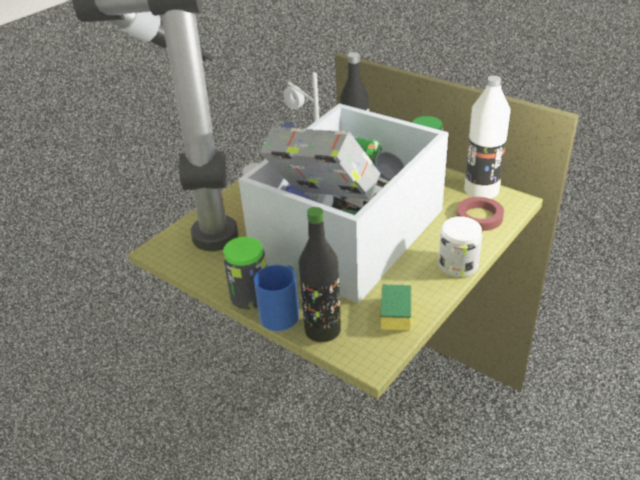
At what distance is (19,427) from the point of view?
7.607 feet

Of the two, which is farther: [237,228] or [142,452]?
[142,452]

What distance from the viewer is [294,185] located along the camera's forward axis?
1.548 meters

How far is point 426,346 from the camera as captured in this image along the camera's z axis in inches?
99.12

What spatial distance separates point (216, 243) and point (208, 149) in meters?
0.237

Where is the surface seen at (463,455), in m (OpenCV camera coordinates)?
(0.451, 0.677, 2.150)

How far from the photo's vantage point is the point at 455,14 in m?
5.109

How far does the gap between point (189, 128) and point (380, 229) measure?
46.3cm

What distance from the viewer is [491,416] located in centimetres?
226.1

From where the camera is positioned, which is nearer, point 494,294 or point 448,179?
point 448,179

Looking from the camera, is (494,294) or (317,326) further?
(494,294)

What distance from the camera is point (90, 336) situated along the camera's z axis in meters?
2.642

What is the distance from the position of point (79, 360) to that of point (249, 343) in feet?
2.076

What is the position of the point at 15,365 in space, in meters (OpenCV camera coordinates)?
(-1.130, 0.466, 2.543)

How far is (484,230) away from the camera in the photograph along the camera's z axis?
1.649 meters

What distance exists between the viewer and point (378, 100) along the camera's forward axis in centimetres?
205.0

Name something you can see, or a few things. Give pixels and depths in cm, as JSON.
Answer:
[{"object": "jar", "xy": [243, 270], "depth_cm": 140.0}]

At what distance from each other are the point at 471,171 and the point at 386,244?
0.375 meters
